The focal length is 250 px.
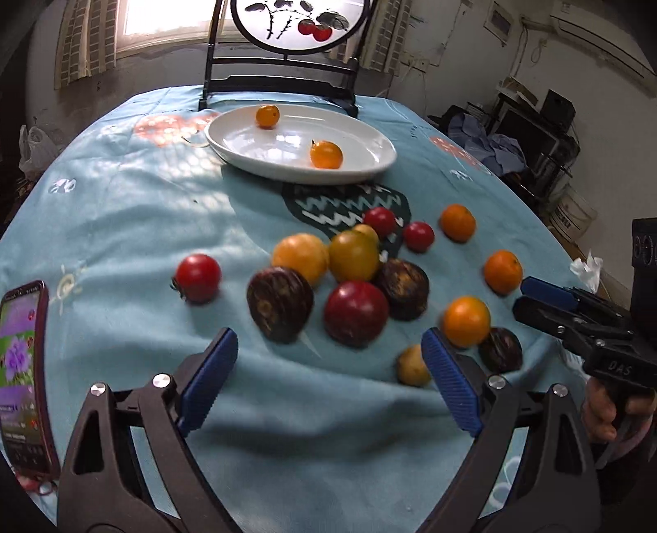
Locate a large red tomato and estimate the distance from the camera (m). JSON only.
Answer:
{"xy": [355, 314], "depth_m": 0.135}

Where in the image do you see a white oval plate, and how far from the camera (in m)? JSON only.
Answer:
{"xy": [361, 135], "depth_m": 0.369}

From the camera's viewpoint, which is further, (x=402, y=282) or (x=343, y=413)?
(x=402, y=282)

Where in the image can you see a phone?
(23,377)

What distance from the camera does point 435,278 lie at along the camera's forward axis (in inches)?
8.47

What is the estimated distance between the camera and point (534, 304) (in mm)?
119

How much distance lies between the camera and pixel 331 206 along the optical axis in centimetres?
24.4

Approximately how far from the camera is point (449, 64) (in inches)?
40.14

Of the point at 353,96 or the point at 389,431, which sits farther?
the point at 353,96

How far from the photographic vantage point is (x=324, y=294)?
0.18m

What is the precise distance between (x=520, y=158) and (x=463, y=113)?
41.0cm

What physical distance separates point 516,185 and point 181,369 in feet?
4.04

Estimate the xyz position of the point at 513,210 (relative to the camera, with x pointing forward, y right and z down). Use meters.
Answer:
(0.375, 0.349, -0.094)

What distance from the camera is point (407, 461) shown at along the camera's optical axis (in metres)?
0.10

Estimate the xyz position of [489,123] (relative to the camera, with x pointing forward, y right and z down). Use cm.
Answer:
(124.8, 107.2, -91.2)

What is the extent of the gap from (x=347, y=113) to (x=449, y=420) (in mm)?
615

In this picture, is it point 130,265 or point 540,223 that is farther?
point 540,223

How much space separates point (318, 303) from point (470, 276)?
0.16m

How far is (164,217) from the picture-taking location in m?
0.19

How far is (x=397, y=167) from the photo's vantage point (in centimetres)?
36.1
